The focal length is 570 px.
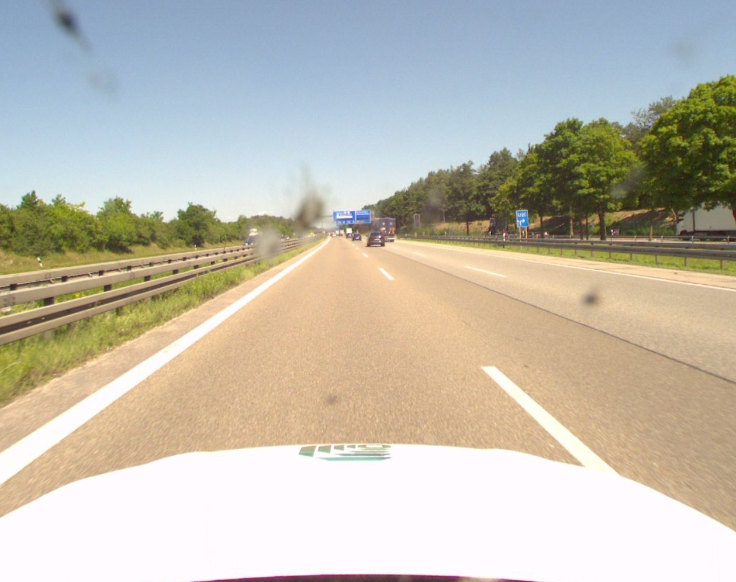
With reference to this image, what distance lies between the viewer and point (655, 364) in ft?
21.4

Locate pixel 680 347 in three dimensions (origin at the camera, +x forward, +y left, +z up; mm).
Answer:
(7193, -3753, -646)

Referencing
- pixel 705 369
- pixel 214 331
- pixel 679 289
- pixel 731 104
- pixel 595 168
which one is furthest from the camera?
pixel 595 168

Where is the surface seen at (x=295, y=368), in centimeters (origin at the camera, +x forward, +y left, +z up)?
(645, 84, -84)

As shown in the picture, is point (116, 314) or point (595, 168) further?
point (595, 168)

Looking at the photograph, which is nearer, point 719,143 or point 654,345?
point 654,345

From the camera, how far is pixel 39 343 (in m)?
6.38

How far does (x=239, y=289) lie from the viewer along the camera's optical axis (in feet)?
50.5

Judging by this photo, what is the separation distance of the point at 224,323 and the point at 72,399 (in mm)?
4384

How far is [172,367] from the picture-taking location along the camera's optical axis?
6.49 m

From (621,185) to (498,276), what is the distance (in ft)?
118

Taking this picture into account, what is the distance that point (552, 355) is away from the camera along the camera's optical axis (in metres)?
6.94

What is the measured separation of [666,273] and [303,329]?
1452 cm

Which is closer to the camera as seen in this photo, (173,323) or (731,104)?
(173,323)

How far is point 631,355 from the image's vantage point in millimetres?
7004

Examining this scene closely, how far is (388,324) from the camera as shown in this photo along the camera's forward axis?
932 cm

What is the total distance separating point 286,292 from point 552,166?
42.4 meters

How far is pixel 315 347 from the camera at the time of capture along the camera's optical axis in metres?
7.52

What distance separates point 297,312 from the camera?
10753 mm

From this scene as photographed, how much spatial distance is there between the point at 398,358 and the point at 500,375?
1269 millimetres

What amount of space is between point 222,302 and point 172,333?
13.1ft

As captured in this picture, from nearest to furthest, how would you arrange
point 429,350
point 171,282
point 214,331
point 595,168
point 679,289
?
point 429,350
point 214,331
point 171,282
point 679,289
point 595,168

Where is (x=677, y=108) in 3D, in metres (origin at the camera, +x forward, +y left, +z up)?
(35.28, -19.12, 11.24)
